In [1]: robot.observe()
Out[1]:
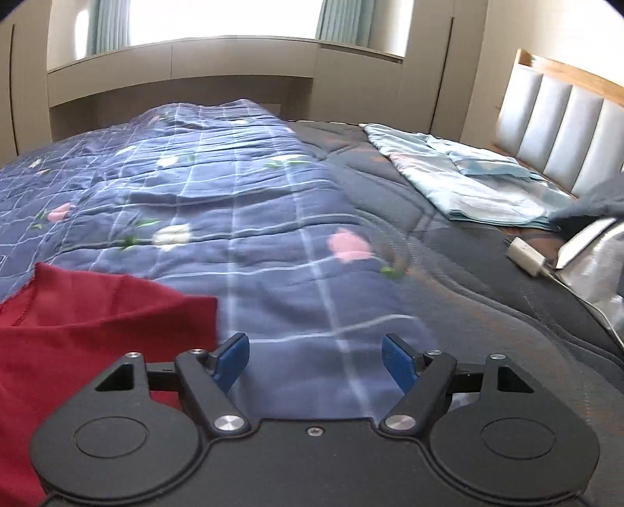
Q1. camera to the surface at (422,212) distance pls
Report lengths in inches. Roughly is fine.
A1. approximately 18 inches

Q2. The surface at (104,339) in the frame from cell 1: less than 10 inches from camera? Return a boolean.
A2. true

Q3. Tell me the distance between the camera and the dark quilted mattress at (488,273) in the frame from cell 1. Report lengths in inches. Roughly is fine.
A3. approximately 13 inches

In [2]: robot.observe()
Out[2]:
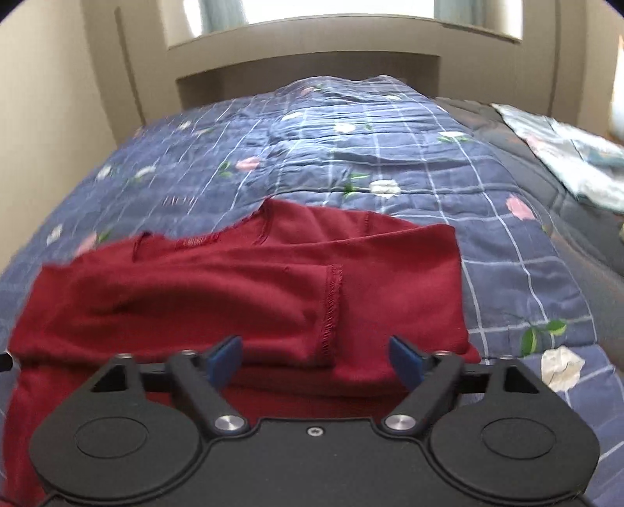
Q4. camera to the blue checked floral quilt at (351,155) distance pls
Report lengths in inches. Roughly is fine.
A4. approximately 16 inches

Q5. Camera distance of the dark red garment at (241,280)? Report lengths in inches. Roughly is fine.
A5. approximately 9 inches

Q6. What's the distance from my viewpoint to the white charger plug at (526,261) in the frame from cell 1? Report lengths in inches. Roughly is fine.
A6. approximately 14 inches

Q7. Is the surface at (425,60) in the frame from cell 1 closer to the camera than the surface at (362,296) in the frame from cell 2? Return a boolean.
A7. false

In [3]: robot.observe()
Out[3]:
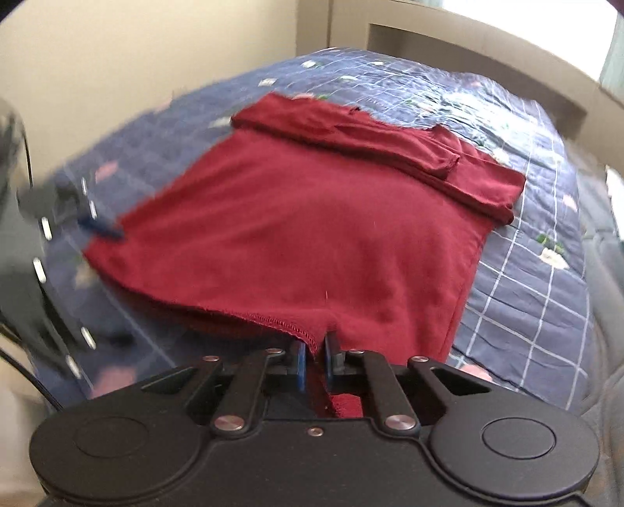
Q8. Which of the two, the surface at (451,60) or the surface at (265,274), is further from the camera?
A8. the surface at (451,60)

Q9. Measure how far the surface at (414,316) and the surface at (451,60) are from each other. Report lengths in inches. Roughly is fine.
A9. approximately 82 inches

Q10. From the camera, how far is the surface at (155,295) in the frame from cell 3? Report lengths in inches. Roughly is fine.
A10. approximately 9 inches

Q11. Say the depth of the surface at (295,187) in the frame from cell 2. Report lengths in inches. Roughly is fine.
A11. approximately 14 inches

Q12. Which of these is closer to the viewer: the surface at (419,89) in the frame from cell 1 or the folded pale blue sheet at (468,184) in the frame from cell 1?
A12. the folded pale blue sheet at (468,184) in the frame from cell 1

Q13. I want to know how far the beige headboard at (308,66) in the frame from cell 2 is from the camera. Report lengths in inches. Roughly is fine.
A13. approximately 58 inches

